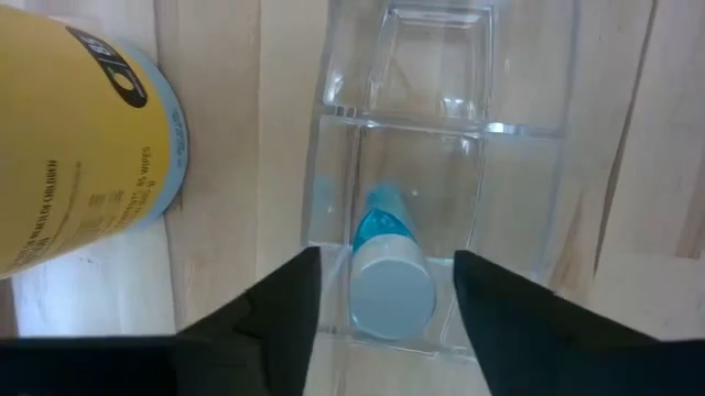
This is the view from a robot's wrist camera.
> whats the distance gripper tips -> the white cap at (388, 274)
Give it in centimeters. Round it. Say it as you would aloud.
Three centimetres.
